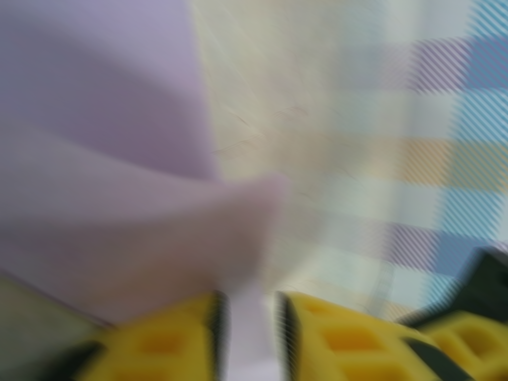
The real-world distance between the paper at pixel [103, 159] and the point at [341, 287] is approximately 10 in.
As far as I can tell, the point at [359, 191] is 11 in from the camera.
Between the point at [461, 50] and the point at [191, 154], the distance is 24 in.
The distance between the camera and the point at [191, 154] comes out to 3 in.
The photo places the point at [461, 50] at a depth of 21 in.
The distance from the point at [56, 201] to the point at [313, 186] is 6 in.
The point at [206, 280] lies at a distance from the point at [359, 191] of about 9 in.
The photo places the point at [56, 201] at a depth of 2 in.
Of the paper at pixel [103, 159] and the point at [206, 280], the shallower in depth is the paper at pixel [103, 159].
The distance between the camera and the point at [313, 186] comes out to 7 in.
